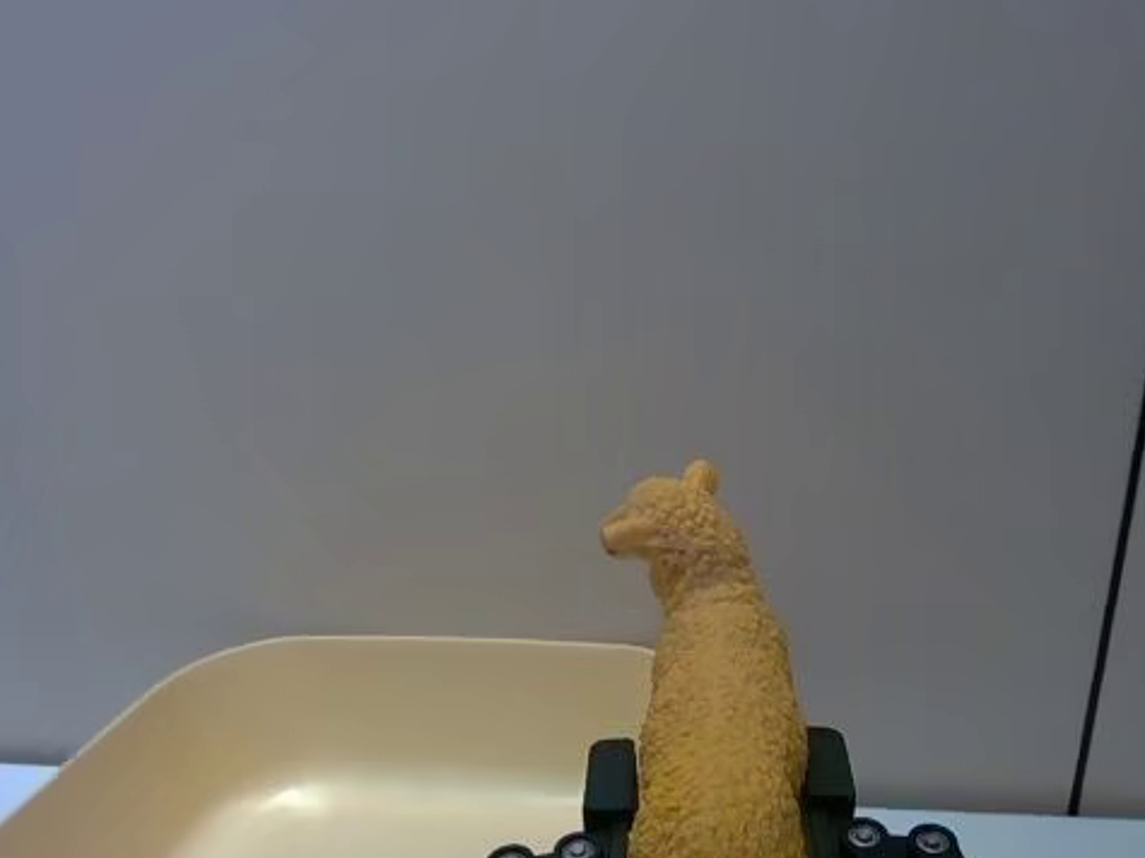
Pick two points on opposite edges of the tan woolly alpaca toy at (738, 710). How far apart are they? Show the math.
Physical size: about 2.8 cm
Endpoints: (642, 718), (801, 705)
Apparent size = sqrt((801 - 642)^2 + (718 - 705)^2) = 160 px
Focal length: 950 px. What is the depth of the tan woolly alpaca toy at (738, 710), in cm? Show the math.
Distance from the camera = focal length * physical size / apparent size = 950 * 2.8 / 160 = 16.6 cm
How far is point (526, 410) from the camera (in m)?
0.363
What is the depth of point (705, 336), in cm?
34.1
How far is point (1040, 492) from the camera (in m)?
0.355
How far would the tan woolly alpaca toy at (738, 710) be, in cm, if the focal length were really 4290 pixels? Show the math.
Distance from the camera = focal length * physical size / apparent size = 4290 * 2.8 / 160 = 75.1 cm
